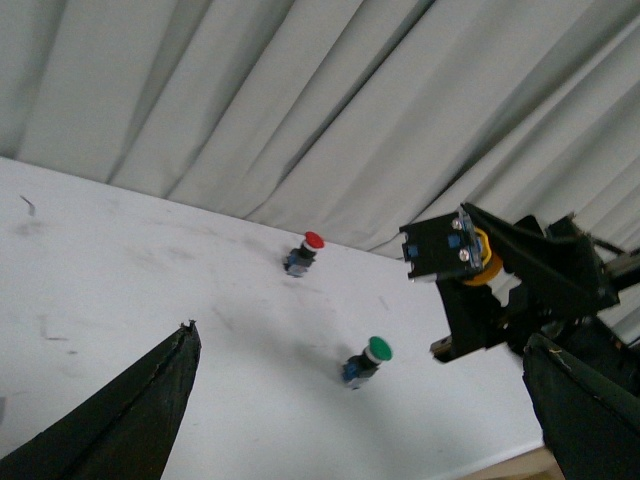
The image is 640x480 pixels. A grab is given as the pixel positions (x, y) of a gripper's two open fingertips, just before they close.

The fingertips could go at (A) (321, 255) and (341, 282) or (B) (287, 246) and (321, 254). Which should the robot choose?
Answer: B

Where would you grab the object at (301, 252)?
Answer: [[291, 242], [318, 262]]

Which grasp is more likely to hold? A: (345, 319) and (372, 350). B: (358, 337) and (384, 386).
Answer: B

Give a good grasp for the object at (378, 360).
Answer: [[352, 344], [382, 377]]

